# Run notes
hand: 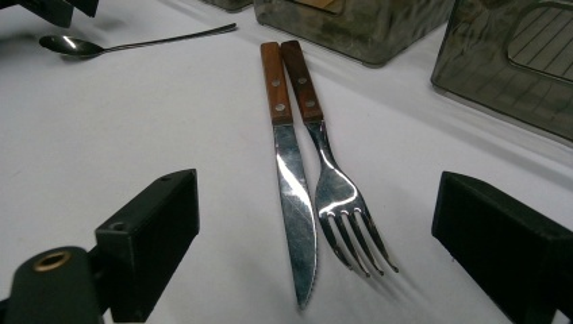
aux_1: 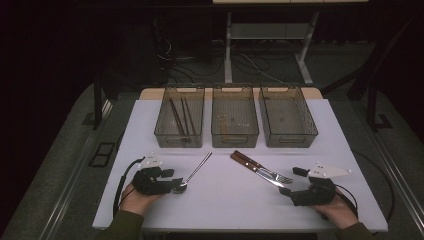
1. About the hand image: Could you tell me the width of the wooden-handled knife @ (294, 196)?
1.4 cm
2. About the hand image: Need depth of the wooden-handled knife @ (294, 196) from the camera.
14.9 cm
